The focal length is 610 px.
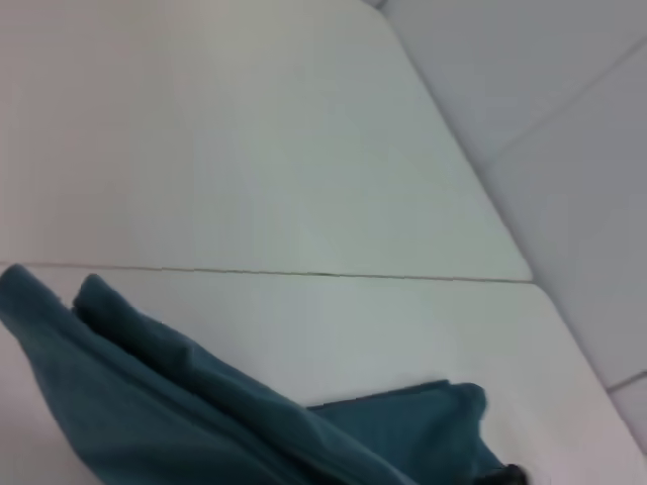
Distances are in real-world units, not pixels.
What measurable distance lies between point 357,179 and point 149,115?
0.887 feet

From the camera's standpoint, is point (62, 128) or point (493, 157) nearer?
point (62, 128)

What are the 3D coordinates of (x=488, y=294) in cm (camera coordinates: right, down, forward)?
(21.8, 6.2, 78.3)

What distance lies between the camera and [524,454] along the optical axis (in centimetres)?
62.8

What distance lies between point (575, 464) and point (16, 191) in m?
0.619

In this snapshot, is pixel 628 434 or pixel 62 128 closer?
pixel 62 128

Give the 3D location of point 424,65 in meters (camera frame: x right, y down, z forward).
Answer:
(0.187, -0.316, 1.079)

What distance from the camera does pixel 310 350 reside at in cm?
51.1

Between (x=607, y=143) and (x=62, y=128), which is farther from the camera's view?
(x=607, y=143)

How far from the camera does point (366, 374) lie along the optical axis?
539mm

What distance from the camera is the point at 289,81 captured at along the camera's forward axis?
0.760 metres

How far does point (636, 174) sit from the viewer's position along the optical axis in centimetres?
82.7

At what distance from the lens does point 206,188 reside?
543 millimetres

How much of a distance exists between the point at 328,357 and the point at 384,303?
12.2 centimetres

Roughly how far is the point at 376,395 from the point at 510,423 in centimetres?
19.4

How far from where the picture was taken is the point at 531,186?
93.4 centimetres

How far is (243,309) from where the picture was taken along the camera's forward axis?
1.600 ft

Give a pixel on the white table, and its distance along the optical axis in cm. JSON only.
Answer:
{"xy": [304, 182], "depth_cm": 65.1}
